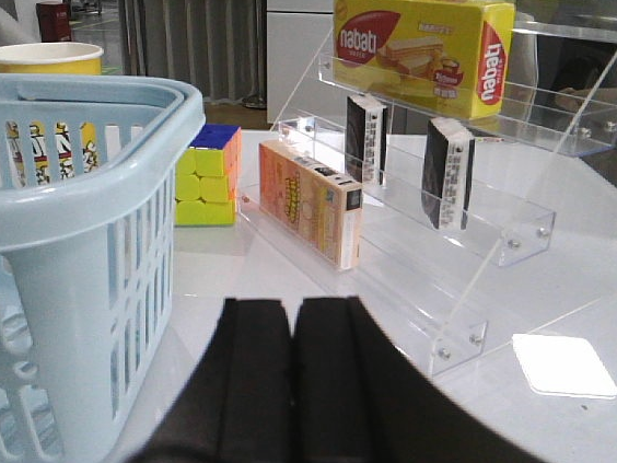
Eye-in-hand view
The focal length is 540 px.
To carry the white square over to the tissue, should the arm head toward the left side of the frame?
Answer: yes
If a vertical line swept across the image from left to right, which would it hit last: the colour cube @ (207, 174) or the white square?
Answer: the white square
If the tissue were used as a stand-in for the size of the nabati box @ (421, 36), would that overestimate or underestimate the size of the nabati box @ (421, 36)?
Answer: underestimate
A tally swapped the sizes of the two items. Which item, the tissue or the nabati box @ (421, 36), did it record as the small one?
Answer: the nabati box
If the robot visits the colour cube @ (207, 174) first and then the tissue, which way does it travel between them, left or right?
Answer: right
